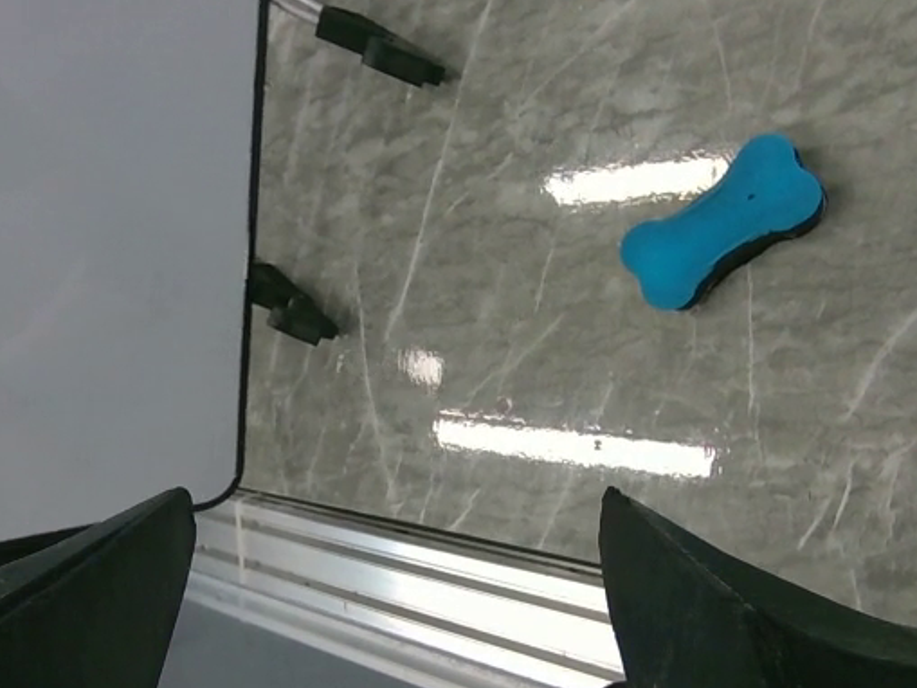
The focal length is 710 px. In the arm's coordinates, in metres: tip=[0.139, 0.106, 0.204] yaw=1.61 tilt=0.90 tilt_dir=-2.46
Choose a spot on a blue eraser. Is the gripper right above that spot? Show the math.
Blue eraser: at (766, 202)
Spot straight below the gripper: (691, 391)
Offset right in the image ≈ 0.028 m
Offset up in the image ≈ 0.074 m
Image right, in the arm's axes = (cos(yaw), sin(yaw)) = (cos(1.61), sin(1.61)) = (-0.039, 0.999)
Image up, in the arm's axes = (-sin(yaw), cos(yaw)) = (-0.999, -0.039)
Move = offset right · image right + offset up · image up = 0.028 · (-0.039, 0.999) + 0.074 · (-0.999, -0.039) = (-0.075, 0.025) m
Target = tip + move = (0.139, 0.106) + (-0.075, 0.025) = (0.064, 0.131) m
Length of the move = √((-0.075)² + 0.025²) = 0.079 m
Lined up (within 0.02 m)? 0.079 ≥ 0.02, so no
